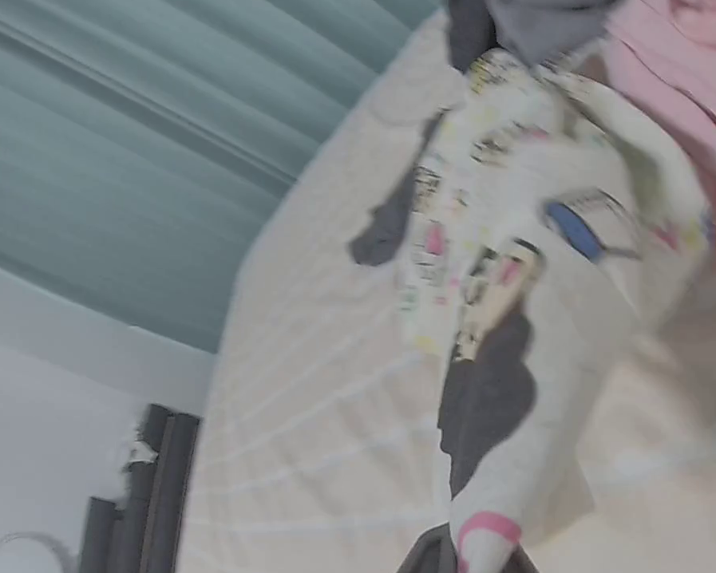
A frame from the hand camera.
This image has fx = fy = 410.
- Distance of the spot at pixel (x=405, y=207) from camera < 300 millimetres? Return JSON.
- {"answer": false}
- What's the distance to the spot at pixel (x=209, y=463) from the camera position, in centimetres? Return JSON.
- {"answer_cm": 105.5}
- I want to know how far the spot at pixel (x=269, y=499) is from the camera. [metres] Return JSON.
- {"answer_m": 0.601}
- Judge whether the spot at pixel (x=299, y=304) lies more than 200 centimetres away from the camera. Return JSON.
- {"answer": false}
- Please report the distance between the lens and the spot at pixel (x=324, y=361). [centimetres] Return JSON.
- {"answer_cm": 61.0}
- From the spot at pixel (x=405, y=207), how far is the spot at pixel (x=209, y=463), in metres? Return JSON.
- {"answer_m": 0.907}
